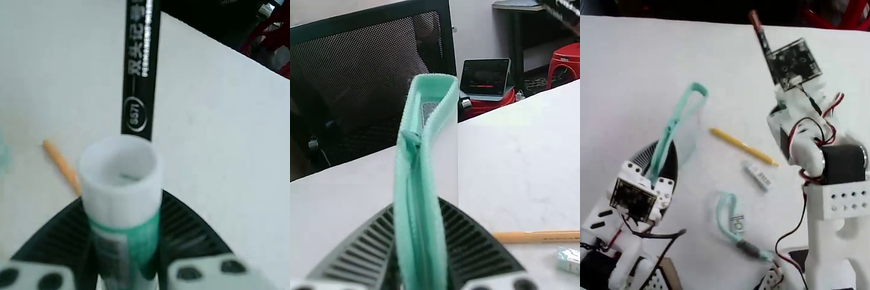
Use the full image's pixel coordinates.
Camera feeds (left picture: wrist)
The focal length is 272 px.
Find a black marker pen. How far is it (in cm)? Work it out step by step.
Position in the image: (140, 61)
Edge pixels: (124, 69), (155, 70)
Size in pixels = √((155 − 124)² + (70 − 69)²) = 31 px
Real size ≈ 1.2 cm
Depth = focal length × real size ÷ size in pixels = 272 × 1.2 ÷ 31 = 10.5 cm
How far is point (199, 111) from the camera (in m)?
0.373
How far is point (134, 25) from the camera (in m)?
0.095
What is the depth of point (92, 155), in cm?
8.8
